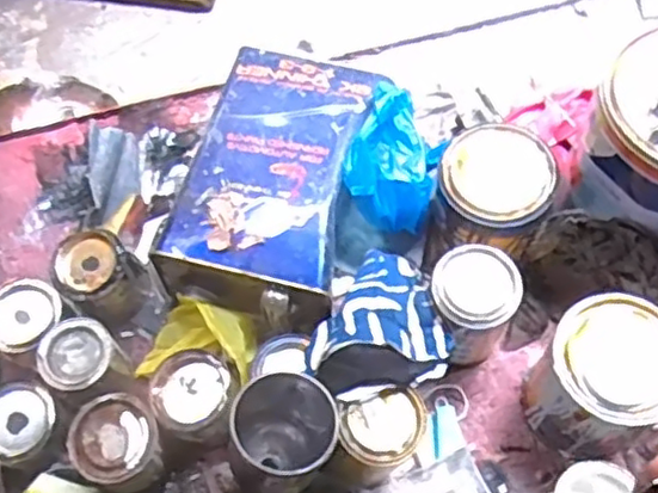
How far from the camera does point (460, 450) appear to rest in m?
0.697

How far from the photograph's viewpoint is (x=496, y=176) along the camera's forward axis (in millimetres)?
685

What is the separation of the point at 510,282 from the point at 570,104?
0.250 metres

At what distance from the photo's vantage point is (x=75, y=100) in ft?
4.900

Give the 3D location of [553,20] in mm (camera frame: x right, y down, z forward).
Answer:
(268, -269, 921)

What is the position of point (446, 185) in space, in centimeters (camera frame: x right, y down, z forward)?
(10.4, -5.4, 68.5)

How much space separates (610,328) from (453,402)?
0.176m

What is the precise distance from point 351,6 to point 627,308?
1435 mm

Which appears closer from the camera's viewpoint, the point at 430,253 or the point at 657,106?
the point at 657,106

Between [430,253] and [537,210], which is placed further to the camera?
[430,253]

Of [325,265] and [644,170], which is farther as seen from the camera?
[325,265]

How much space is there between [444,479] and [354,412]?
0.485 feet

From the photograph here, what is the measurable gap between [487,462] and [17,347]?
445 millimetres

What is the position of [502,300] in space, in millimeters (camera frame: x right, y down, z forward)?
(143, 44, 638)

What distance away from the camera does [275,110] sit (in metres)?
0.743

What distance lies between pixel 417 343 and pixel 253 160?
0.226 m

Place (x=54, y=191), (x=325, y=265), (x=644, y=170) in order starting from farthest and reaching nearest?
(x=54, y=191) > (x=325, y=265) > (x=644, y=170)

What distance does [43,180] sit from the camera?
0.854 meters

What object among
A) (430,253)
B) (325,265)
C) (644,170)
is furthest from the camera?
(430,253)

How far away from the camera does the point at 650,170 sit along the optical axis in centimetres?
60.3

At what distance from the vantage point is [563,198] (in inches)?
28.75

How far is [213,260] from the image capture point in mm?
667

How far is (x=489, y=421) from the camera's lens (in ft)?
2.374
